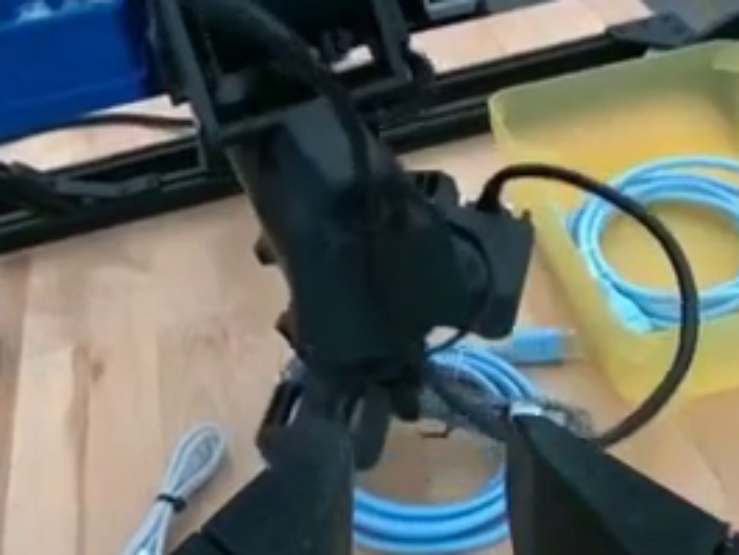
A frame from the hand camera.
[request] If you stretched a string from pixel (723, 455) straight to pixel (112, 369), how long would it be?
[reply] 36.8 cm
[request] If you stretched a string from pixel (73, 397) straight to pixel (620, 57), how long would it be?
[reply] 50.6 cm
[request] If you stretched a string from pixel (202, 260) straight to pixel (218, 447), how long would it be?
[reply] 18.4 cm
[request] 90 cm — is pixel (723, 455) closer than that to the camera? Reply YES or NO.
[reply] YES
[request] is the camera less than 100 cm away from pixel (218, 447)
Reply YES or NO.
[reply] YES
